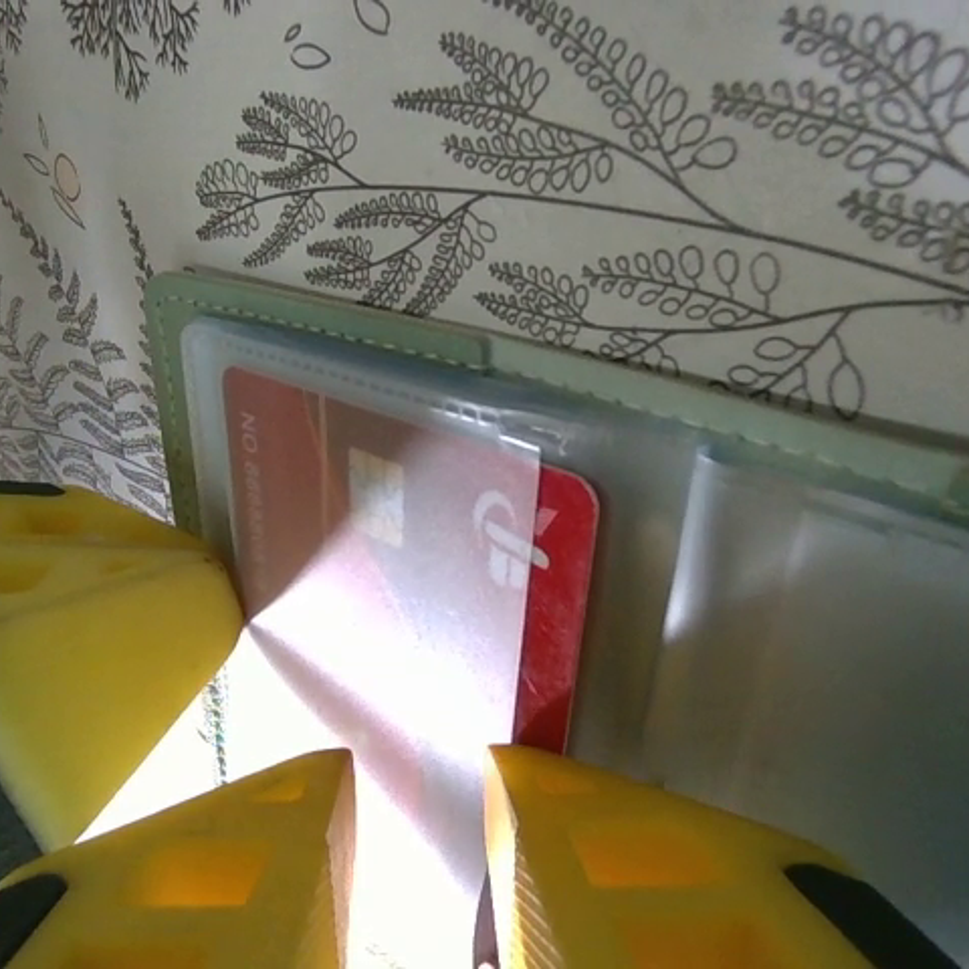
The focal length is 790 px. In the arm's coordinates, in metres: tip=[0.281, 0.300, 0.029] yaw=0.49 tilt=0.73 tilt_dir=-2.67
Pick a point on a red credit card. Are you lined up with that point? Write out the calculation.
Red credit card: at (568, 588)
Spot straight below the gripper: (472, 739)
Error right in the image ~ 0.012 m
Error up in the image ~ 0.027 m
Image right, in the arm's axes = (cos(yaw), sin(yaw)) = (cos(0.49), sin(0.49)) = (0.882, 0.471)
Image up, in the arm's axes = (-sin(yaw), cos(yaw)) = (-0.471, 0.882)
Move = error right * image right + error up * image up = 0.012 * (0.882, 0.471) + 0.027 * (-0.471, 0.882) = (-0.002, 0.029) m
Goal = tip + move = (0.281, 0.300) + (-0.002, 0.029) = (0.279, 0.329) m
Length of the move = sqrt((-0.002)**2 + 0.029**2) = 0.029 m
Lined up (within 0.02 m)? 0.029 >= 0.02, so no
